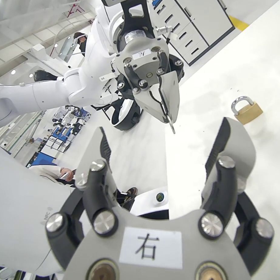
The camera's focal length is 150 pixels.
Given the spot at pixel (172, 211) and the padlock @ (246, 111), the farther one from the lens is the spot at pixel (172, 211).
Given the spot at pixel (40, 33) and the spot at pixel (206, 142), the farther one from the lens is the spot at pixel (40, 33).
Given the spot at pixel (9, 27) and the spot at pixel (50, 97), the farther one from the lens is the spot at pixel (9, 27).
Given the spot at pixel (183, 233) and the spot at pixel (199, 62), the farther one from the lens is the spot at pixel (199, 62).
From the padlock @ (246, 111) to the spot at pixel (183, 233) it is 280 millimetres.
